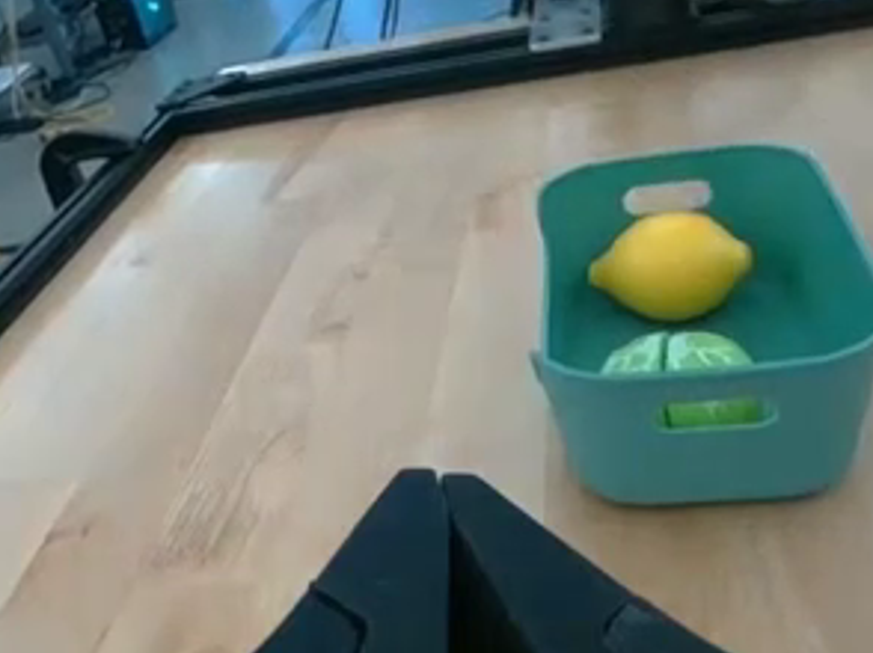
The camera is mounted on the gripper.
* **the lemon @ (672, 268) grasp width:** 4.4cm
* **the lemon @ (672, 268) z-depth:** 35.4cm
* **camera range to the teal tupperware:** 35.2cm
